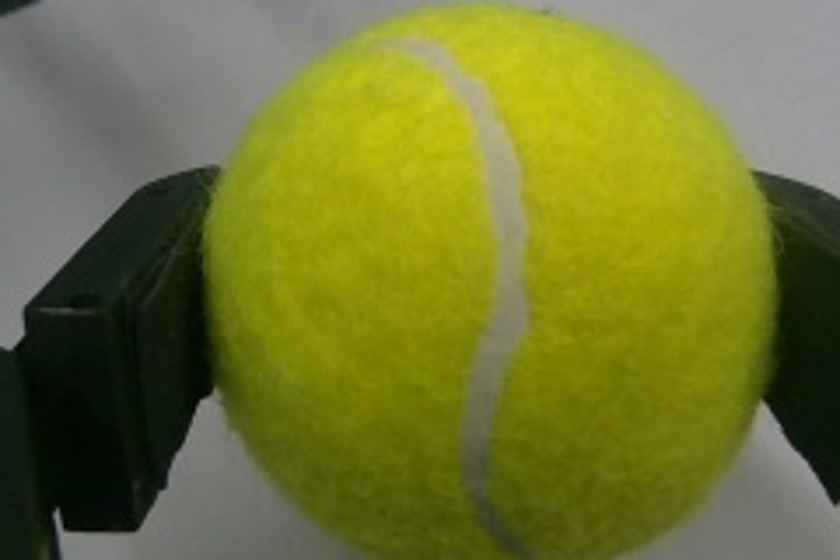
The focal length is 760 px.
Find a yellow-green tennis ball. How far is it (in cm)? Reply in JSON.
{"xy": [491, 236], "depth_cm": 5.6}
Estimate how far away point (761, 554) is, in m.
0.14
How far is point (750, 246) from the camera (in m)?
0.07
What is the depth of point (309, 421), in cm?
6.0
